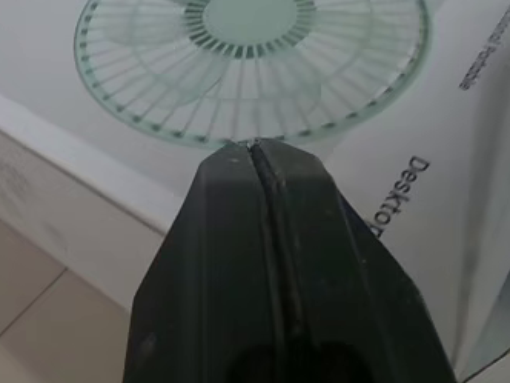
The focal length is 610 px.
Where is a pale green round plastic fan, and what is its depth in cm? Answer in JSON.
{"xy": [241, 31], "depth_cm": 18.5}
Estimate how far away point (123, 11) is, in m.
0.20
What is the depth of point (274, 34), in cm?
18.3
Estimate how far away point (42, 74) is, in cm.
18.0
